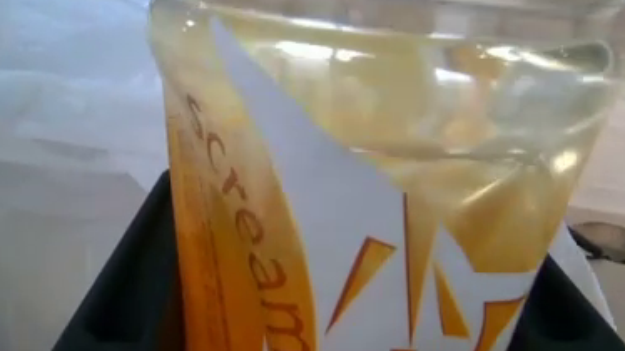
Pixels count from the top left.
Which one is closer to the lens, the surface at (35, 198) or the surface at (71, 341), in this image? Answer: The surface at (71, 341) is closer to the camera.
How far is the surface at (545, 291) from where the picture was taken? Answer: Close to 9.2 centimetres.
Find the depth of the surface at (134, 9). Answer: 17.3 centimetres.
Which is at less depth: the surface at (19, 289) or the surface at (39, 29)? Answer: The surface at (39, 29), by the look of it.
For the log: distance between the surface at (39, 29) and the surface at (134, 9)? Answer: The distance is about 2.9 centimetres.
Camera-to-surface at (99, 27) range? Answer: Maybe 16.9 centimetres.
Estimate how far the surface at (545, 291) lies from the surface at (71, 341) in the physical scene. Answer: It's about 7.5 centimetres.
